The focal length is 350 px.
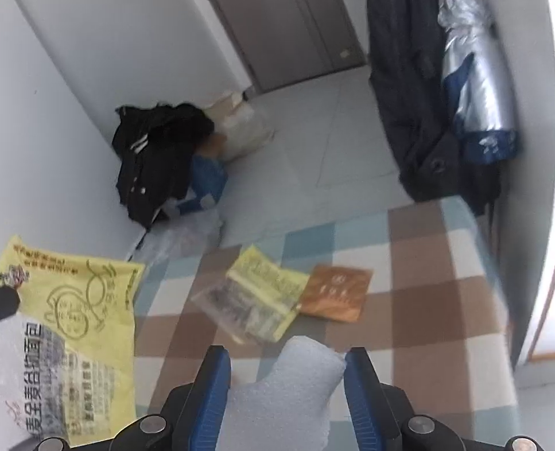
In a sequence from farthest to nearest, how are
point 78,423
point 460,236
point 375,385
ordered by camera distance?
point 460,236 → point 78,423 → point 375,385

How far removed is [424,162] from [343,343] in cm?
26.6

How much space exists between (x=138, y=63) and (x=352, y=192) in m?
1.254

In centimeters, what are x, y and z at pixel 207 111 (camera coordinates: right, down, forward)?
(-35.5, -58.8, 172.0)

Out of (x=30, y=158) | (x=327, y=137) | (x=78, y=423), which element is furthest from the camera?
(x=327, y=137)

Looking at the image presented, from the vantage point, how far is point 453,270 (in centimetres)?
30.1

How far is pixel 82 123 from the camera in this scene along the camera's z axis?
1219 mm

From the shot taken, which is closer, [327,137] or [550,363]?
[550,363]

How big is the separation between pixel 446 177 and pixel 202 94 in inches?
75.73

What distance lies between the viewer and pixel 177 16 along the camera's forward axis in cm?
190.0

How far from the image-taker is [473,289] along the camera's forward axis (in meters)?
0.276

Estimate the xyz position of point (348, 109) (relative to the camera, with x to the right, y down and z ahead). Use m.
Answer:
(0.359, -0.604, 1.734)

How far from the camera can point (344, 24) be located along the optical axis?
2094 millimetres

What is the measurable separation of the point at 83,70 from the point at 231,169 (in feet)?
2.849

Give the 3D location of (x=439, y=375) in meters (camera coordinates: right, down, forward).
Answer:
(0.127, 0.114, 0.237)

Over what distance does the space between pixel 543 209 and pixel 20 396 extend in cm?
46.3

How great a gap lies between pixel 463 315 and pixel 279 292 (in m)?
0.184

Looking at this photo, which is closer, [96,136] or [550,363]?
[550,363]

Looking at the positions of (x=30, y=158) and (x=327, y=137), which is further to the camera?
(x=327, y=137)

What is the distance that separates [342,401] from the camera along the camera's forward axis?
0.259 meters

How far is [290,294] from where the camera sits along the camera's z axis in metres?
0.356

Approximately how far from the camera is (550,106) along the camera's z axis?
0.222 meters

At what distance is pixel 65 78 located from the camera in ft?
3.818
